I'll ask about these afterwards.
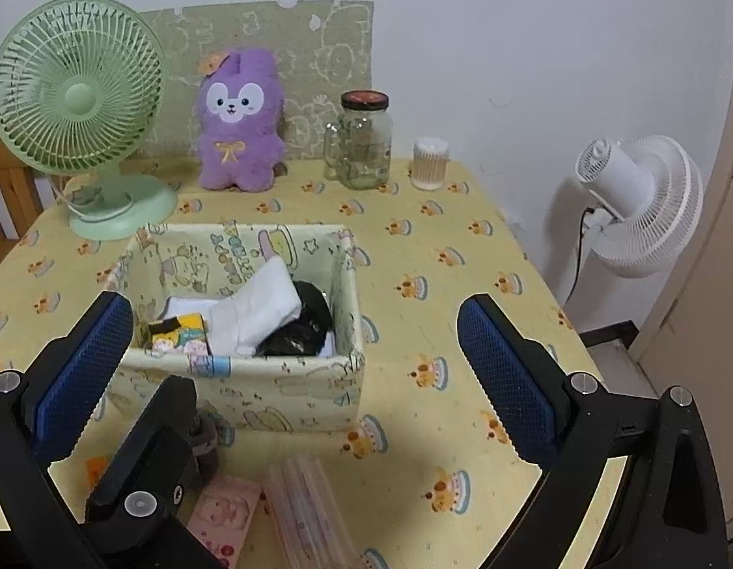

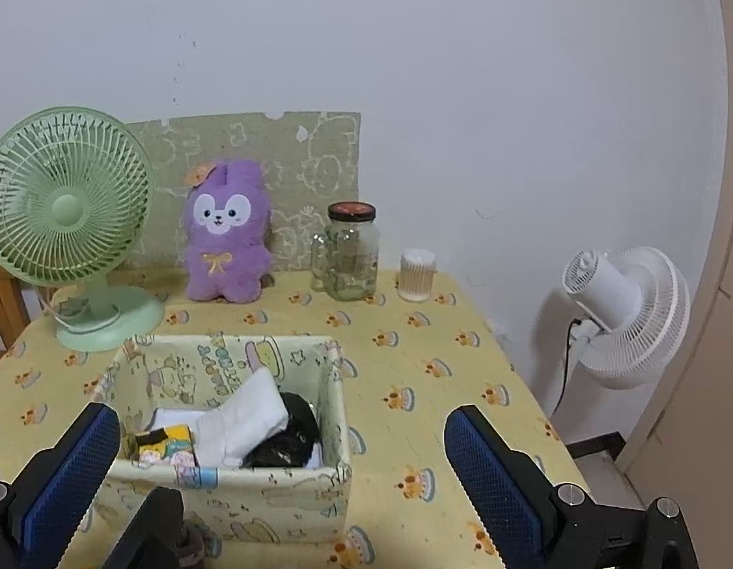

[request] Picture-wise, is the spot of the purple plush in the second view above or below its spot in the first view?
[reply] Below
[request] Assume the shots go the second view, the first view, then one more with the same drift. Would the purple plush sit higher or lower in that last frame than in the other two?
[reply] Higher
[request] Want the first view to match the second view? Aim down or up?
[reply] Up
